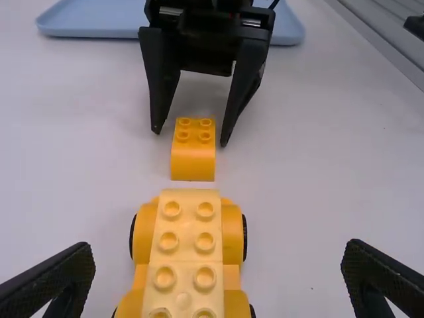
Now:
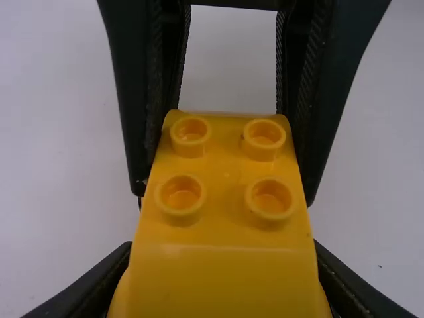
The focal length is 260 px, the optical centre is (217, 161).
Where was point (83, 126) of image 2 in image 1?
[96, 175]
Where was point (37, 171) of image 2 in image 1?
[61, 212]
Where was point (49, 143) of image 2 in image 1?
[70, 188]
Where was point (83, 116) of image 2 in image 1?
[96, 167]
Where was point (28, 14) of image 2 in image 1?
[47, 73]
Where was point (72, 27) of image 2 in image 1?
[85, 87]
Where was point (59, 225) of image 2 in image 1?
hidden
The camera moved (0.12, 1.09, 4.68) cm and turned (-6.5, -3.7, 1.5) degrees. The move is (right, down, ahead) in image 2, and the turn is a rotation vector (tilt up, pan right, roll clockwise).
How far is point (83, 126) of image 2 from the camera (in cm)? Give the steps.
Match in image 1: (96, 175)
Lens distortion: small
With the camera's turn undone = (96, 175) rotated by (6.5, 3.7, -1.5) degrees = (116, 148)
Parallax in x = 116 - 83 = 33 px
Pixels from centre = 116 - 217 = -101 px
Depth = (focal length * move right - pixels from centre * move ahead) / parallax = (260 * 0.12 - (-101) * 4.68) / 33 = (31.2 - (-472.68)) / 33 = 503.88 / 33 = 15.3 cm
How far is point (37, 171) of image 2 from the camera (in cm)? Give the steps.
Match in image 1: (61, 212)
Lens distortion: small
With the camera's turn undone = (61, 212) rotated by (6.5, 3.7, -1.5) degrees = (86, 184)
Parallax in x = 86 - 37 = 49 px
Pixels from centre = 86 - 217 = -131 px
Depth = (focal length * move right - pixels from centre * move ahead) / parallax = (260 * 0.12 - (-131) * 4.68) / 49 = (31.2 - (-613.08)) / 49 = 644.28 / 49 = 13.1 cm
